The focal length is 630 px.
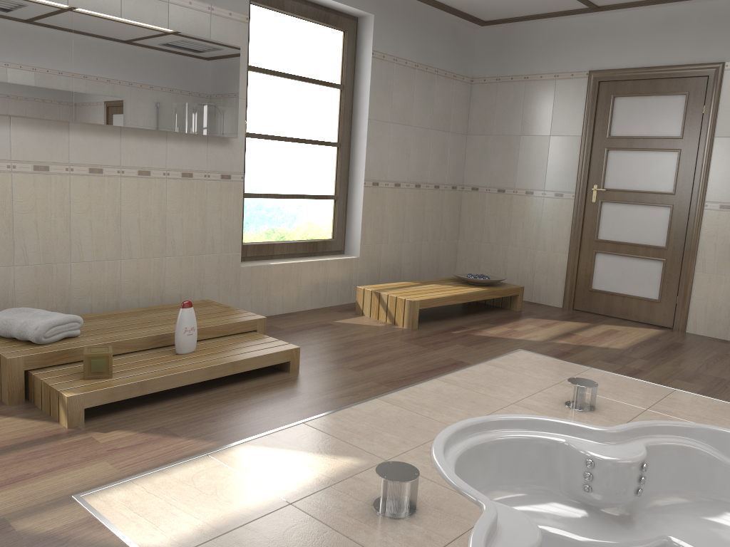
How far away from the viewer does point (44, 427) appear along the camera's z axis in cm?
261

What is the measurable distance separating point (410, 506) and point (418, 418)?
0.84 metres

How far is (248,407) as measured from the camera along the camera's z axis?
296 centimetres

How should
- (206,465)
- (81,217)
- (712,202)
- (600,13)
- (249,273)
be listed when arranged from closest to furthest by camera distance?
(206,465) < (81,217) < (249,273) < (712,202) < (600,13)

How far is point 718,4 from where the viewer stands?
15.9 feet

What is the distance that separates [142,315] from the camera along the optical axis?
368cm

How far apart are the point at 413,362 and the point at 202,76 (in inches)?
88.0

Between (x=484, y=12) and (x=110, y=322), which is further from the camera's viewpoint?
(x=484, y=12)

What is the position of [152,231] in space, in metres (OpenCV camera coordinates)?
(-1.35, -0.27, 4.01)

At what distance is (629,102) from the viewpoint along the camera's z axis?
5.37 m

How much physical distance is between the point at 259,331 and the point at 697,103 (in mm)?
3875

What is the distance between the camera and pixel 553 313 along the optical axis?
5627mm

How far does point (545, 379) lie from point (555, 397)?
11.9 inches

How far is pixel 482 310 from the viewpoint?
5.56 metres

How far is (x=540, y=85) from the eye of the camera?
5860mm

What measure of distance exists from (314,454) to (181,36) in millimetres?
2713

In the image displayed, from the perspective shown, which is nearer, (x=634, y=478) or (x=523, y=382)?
(x=634, y=478)

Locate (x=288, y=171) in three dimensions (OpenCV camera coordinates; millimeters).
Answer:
(-607, -810, 5004)

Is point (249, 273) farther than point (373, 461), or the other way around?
point (249, 273)

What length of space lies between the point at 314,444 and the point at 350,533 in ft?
2.14

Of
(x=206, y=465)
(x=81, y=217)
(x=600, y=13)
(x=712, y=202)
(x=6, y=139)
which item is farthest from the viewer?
(x=600, y=13)

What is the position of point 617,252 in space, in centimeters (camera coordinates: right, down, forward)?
(220, -18, 551)

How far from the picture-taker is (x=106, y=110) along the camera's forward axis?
3.59m
